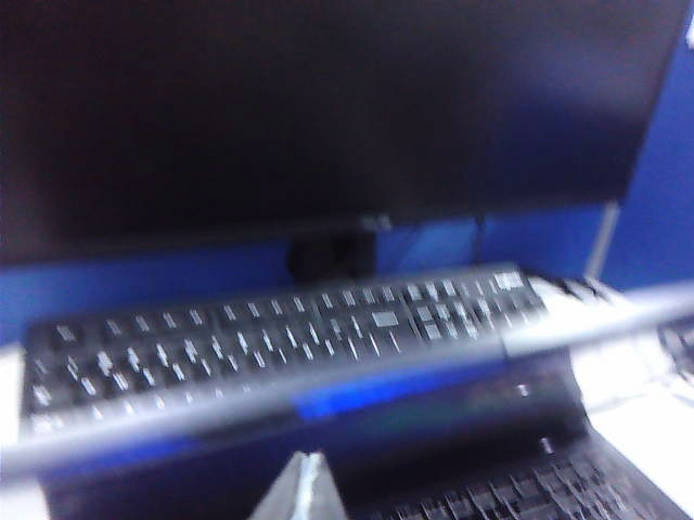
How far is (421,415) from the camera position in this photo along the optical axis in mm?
331

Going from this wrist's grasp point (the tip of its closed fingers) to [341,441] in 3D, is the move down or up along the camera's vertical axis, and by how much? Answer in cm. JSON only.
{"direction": "down", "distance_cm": 7.6}

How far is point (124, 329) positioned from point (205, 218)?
4.49 inches

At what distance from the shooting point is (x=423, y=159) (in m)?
0.39

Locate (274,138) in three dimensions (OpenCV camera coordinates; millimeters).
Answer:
(-54, -82, 326)

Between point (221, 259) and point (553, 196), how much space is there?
0.33 meters

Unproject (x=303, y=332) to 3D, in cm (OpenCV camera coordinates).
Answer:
(-4.3, 5.7, 39.8)

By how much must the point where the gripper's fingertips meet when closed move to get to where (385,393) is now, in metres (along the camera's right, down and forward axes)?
(0.027, 0.044, 0.210)

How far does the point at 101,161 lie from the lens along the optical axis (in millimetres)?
289

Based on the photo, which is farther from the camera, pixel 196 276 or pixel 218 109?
pixel 196 276

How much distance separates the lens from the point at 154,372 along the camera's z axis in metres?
0.35

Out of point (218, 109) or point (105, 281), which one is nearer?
point (218, 109)

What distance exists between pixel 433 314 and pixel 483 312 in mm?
52

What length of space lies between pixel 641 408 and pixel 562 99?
0.28 m

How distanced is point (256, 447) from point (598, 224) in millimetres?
674

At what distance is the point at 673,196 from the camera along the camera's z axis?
2.258 ft

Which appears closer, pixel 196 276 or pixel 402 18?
pixel 402 18

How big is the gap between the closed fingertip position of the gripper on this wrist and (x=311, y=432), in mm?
214

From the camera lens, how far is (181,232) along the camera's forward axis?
32.9cm

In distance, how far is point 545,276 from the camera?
671mm

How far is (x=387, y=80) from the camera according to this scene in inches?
13.46

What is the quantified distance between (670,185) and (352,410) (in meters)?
0.62

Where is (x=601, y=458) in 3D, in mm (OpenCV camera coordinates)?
(175, 141, 353)

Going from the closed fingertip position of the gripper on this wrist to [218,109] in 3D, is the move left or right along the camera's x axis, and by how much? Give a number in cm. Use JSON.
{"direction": "left", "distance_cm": 7.5}

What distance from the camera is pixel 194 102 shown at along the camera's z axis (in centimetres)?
29.6
